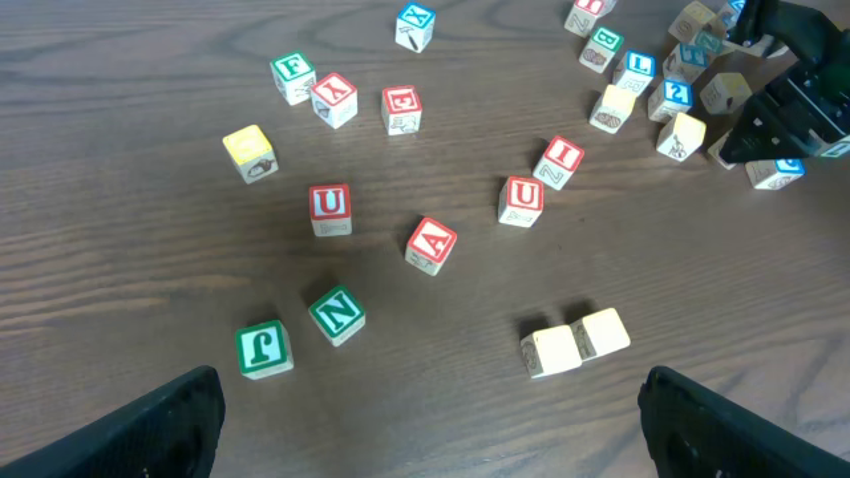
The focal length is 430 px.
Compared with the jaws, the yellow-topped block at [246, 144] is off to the left.
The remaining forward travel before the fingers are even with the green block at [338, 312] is 176 mm.
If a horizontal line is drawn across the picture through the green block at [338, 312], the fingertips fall below it.
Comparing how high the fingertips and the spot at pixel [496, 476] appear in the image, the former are higher.
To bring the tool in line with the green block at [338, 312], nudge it left.
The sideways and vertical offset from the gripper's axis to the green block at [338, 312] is 62 mm to the left and 106 mm down.
